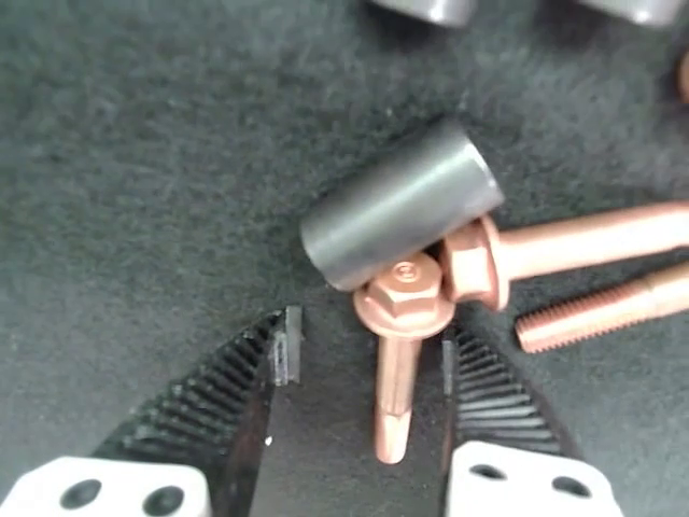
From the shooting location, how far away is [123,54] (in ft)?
0.33

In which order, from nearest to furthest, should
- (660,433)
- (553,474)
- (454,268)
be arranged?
(553,474) → (454,268) → (660,433)

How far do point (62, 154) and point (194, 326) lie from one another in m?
0.06

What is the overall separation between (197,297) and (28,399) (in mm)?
81

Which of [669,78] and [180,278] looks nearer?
[669,78]

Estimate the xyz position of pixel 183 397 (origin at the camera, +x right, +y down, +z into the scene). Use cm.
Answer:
(-2.9, 2.9, 9.5)

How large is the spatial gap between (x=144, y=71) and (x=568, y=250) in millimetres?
100

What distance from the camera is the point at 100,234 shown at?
0.13 meters

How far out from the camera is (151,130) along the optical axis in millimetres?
110

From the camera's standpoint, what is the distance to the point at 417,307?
10.9 cm

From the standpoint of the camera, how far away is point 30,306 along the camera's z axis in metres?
0.14

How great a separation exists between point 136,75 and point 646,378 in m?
0.16

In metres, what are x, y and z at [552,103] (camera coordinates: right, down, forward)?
(0.045, -0.030, 0.101)

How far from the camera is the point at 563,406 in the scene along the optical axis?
153 mm

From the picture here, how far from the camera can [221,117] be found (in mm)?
107

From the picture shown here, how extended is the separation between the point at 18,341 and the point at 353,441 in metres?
0.11

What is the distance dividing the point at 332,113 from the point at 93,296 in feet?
0.28

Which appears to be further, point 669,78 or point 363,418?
point 363,418

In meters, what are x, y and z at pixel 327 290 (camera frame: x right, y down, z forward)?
(-0.002, 0.011, 0.132)

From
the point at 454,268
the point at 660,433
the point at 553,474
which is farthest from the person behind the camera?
the point at 660,433

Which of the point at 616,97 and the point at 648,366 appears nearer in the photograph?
the point at 616,97

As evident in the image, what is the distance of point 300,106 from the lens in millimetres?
104

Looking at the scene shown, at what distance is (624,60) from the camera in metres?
0.10
